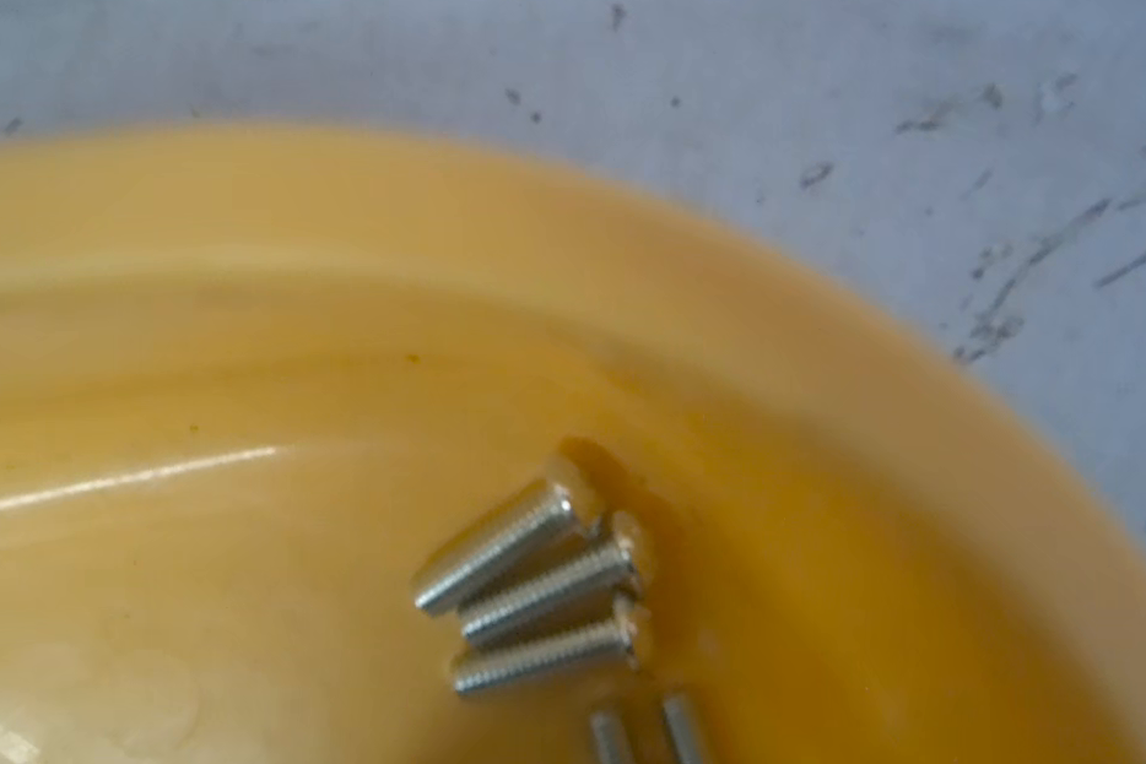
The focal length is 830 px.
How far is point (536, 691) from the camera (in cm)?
10.1
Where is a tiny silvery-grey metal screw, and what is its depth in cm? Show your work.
Pixel: (558, 507)
Opposite edges: (426, 611), (586, 481)
Apparent size = √((586 − 426)² + (611 − 481)²) = 206 px
Actual size ≈ 2.4 cm
Depth = focal length × actual size ÷ apparent size = 830 × 2.4 ÷ 206 = 9.7 cm
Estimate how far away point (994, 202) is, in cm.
10.1
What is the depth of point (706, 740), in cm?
10.1
